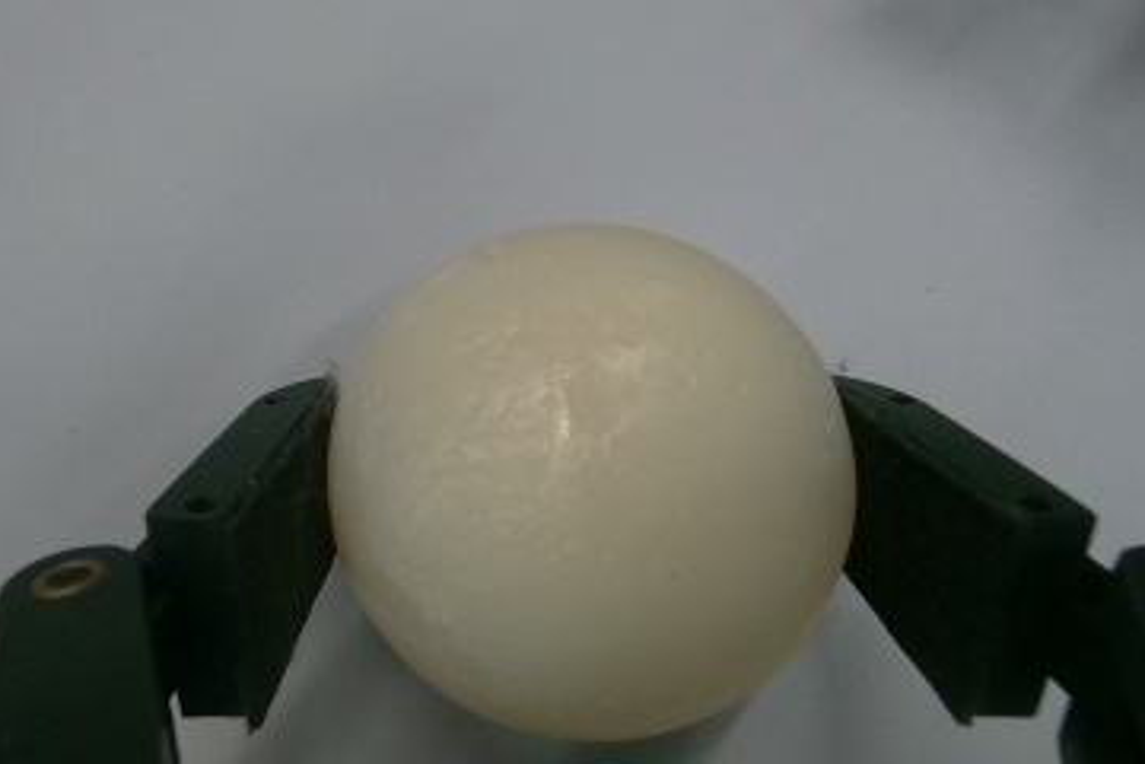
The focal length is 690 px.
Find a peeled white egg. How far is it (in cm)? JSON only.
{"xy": [593, 456], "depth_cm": 7.2}
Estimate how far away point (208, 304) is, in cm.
12.9
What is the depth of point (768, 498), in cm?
7.4
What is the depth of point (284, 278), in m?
0.13
